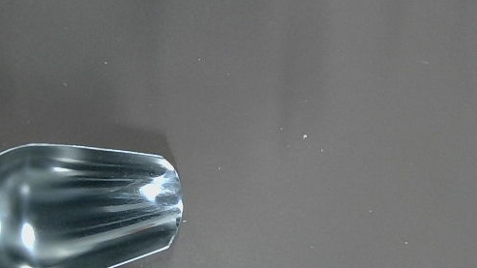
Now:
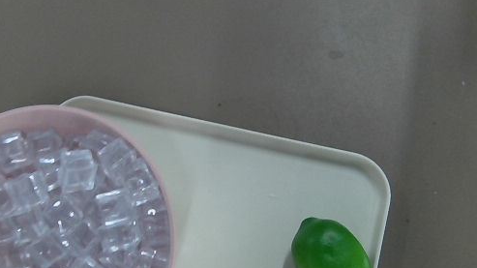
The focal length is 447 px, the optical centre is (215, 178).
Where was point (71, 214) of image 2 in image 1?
out of view
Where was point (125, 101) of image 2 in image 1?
out of view
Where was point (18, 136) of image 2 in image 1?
out of view
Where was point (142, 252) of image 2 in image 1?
out of view
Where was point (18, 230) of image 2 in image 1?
out of view
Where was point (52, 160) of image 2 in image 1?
out of view
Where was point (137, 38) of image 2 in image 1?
out of view
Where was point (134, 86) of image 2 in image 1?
out of view
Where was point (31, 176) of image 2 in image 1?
out of view
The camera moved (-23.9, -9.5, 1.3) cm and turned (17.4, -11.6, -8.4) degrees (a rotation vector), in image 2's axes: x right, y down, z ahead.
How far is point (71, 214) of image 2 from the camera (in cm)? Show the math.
In image 1: out of view, so can't triangulate
Depth ≈ 32.8 cm
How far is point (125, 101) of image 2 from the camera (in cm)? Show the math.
In image 1: out of view, so can't triangulate
Depth ≈ 41.9 cm
